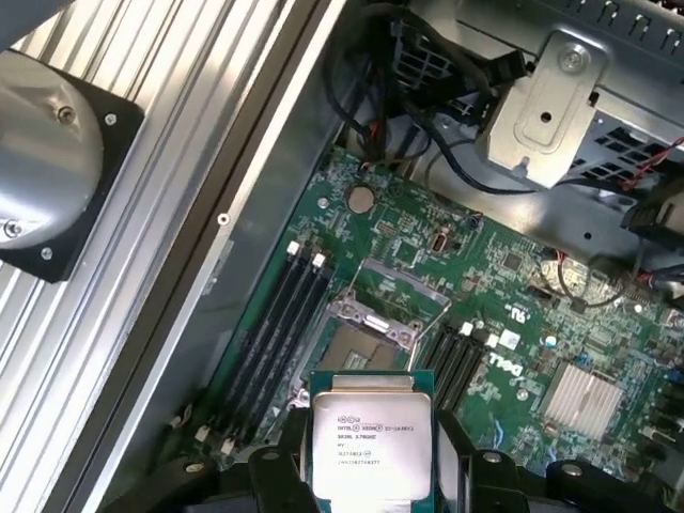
In the comparison between the point at (33, 331) and the point at (523, 84), the closer to the camera is the point at (523, 84).
The direct distance between the point at (33, 331) and the point at (438, 98) works out to 368 mm.
From the lens, the point at (666, 372) is about 309 mm away.
Compared with the point at (438, 98), the point at (124, 143) is farther from the lens by 58 mm.
The point at (100, 166) is at a depth of 338 mm.
In camera coordinates, the point at (103, 162) has a depth of 340 mm.
